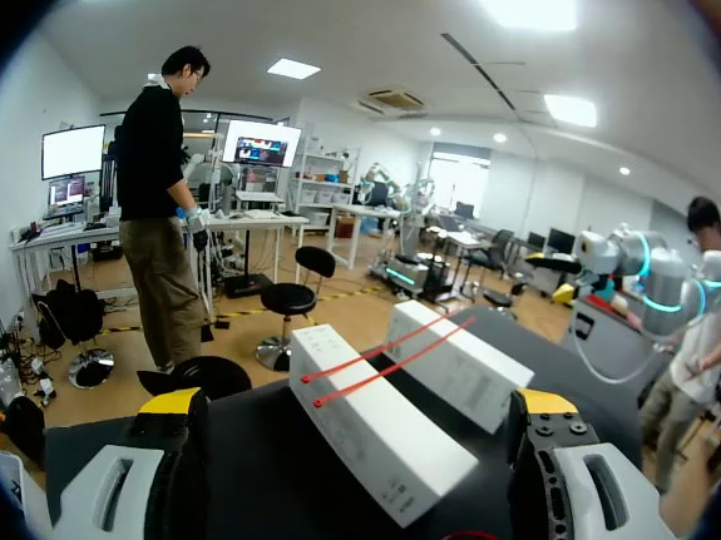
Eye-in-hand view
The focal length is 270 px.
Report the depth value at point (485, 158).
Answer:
4.88 metres
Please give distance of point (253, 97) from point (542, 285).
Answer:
6.47 metres
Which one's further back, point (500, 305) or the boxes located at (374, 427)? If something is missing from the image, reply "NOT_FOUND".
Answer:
Point (500, 305)
